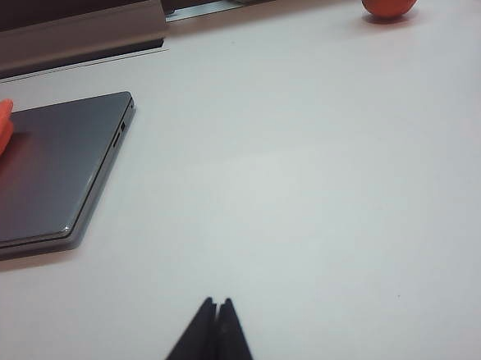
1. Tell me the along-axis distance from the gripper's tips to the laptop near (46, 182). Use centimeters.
21.1
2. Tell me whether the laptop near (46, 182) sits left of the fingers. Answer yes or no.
yes
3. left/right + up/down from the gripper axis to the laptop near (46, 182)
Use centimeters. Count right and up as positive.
-17.9, -10.1
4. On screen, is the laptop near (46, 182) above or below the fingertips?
above
